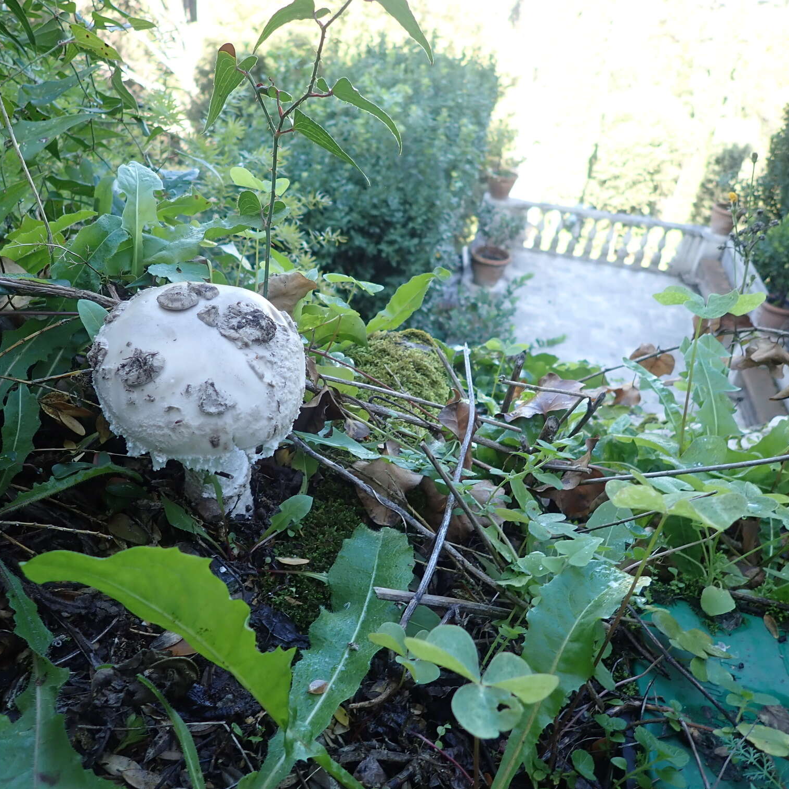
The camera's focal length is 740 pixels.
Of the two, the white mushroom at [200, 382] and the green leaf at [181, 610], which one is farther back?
The white mushroom.
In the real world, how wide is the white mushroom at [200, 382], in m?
~0.091 m.
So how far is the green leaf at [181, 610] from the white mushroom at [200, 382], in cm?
~10.3 cm.
